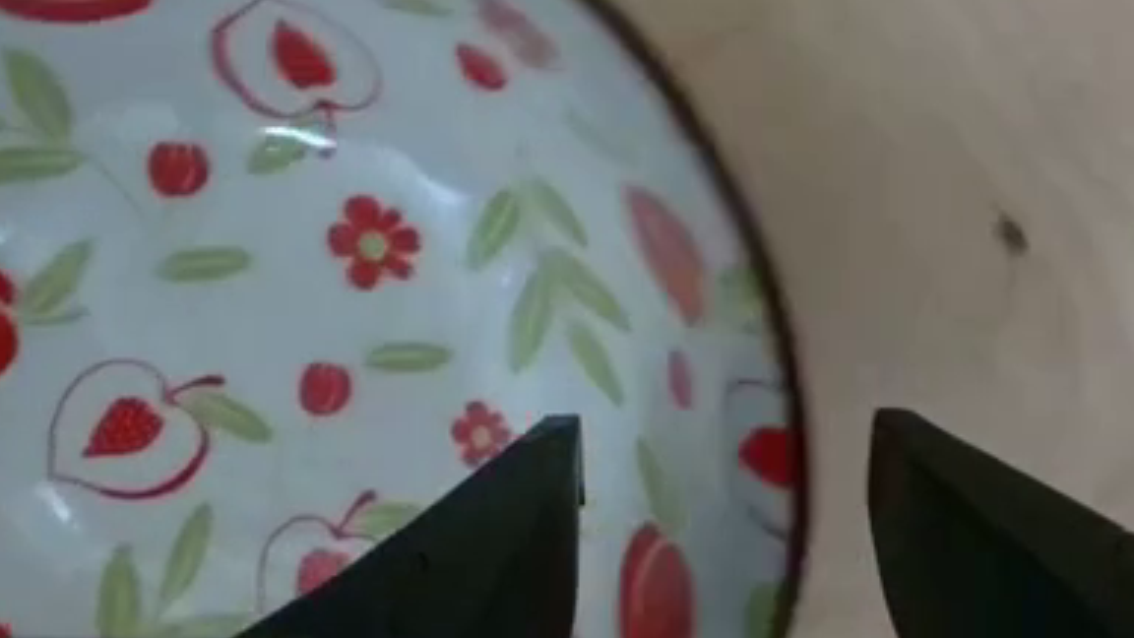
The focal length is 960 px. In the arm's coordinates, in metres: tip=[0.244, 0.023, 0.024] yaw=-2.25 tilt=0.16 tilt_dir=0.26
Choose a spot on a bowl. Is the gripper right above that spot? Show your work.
Bowl: at (202, 187)
Going straight down, the gripper lands at: (722, 357)
Gap right in the image: about -0.068 m
Gap up in the image: about 0.026 m
Image right, in the arm's axes = (cos(yaw), sin(yaw)) = (cos(-2.25), sin(-2.25)) = (-0.628, -0.778)
Image up, in the arm's axes = (-sin(yaw), cos(yaw)) = (0.778, -0.628)
Move = gap right * image right + gap up * image up = -0.068 * (-0.628, -0.778) + 0.026 * (0.778, -0.628) = (0.063, 0.037) m
Target = tip + move = (0.244, 0.023) + (0.063, 0.037) = (0.307, 0.060) m
Distance to move = sqrt(0.063^2 + 0.037^2) = 0.073 m
Lined up (within 0.02 m)? 0.073 >= 0.02, so no
